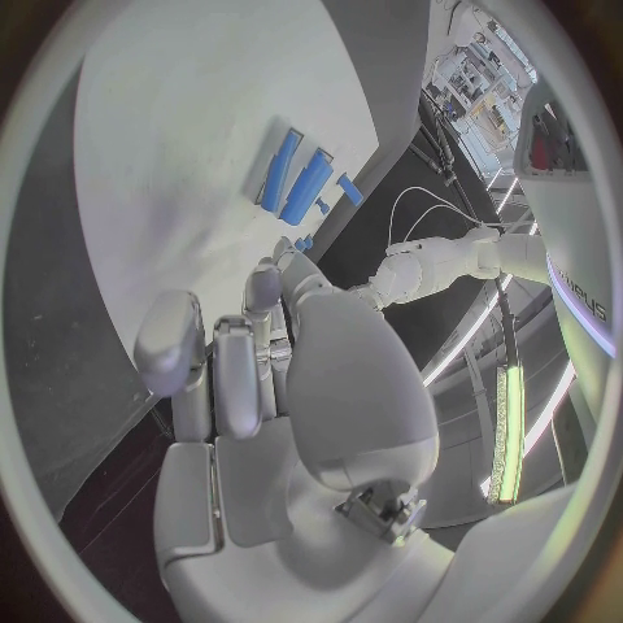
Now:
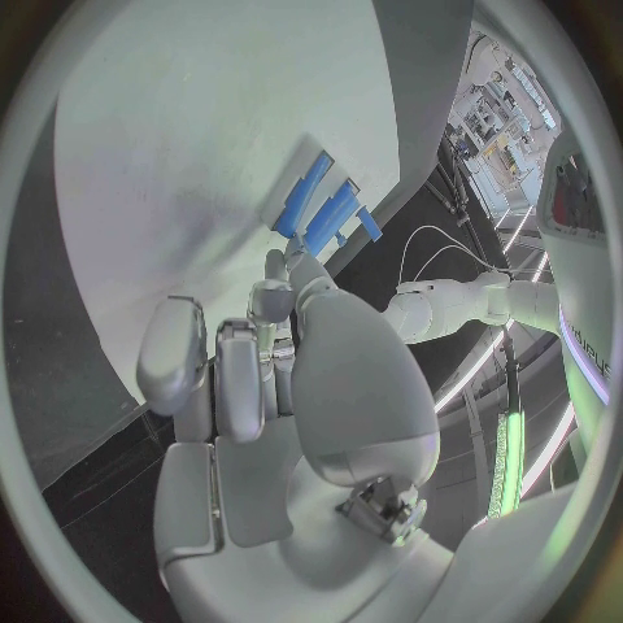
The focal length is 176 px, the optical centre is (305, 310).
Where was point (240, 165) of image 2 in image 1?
[222, 152]
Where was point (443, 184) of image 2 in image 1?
[428, 146]
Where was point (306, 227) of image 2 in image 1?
[287, 198]
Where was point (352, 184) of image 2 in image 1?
[324, 153]
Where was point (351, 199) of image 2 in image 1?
[324, 166]
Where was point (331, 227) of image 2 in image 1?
[309, 194]
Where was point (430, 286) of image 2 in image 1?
[418, 245]
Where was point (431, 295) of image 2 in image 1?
[420, 253]
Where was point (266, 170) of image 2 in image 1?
[245, 153]
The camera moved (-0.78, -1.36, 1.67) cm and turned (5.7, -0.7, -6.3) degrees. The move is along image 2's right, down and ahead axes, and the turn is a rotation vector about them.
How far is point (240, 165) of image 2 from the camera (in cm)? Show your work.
Same point in image 1: (222, 152)
Lens distortion: too large to triangulate
Estimated depth ≈ 7.4 cm
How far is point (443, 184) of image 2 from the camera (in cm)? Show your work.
Same point in image 1: (428, 146)
Lens distortion: too large to triangulate
Estimated depth ≈ 52.1 cm
